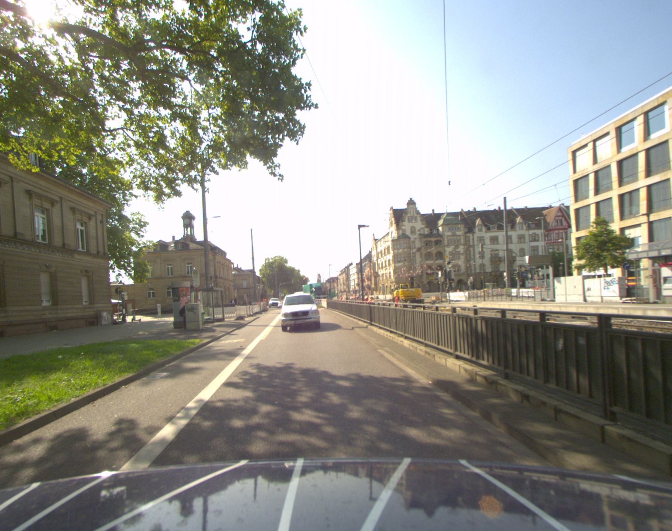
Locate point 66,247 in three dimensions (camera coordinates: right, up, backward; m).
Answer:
(-17.80, 1.17, -19.15)

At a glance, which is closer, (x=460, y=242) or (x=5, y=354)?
(x=5, y=354)

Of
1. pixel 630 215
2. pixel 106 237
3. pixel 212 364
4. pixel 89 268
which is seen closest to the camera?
pixel 212 364

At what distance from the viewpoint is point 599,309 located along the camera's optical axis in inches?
615

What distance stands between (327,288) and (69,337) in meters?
26.8

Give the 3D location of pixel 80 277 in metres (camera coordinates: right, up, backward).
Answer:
(-17.83, -0.80, -20.08)

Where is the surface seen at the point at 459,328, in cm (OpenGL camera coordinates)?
(206, -110, -559)

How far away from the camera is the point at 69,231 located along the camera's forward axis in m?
19.9

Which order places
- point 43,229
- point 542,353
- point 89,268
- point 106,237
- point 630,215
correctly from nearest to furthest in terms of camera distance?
1. point 542,353
2. point 43,229
3. point 89,268
4. point 106,237
5. point 630,215

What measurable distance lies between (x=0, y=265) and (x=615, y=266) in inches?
1853

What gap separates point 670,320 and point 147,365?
17781mm

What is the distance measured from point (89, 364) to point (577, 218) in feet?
177

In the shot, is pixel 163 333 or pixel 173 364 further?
pixel 163 333

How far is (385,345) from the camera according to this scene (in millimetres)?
9145

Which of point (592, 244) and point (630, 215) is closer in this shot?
point (592, 244)

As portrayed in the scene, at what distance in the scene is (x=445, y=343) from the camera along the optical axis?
6.10 meters

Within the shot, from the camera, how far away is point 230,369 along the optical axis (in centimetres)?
728

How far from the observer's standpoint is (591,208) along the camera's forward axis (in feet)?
143

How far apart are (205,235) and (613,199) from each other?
147ft

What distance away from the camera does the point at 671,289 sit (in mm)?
16556

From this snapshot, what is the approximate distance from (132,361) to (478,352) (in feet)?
26.6

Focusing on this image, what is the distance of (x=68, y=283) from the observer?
18.9 metres

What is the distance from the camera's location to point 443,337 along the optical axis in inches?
247
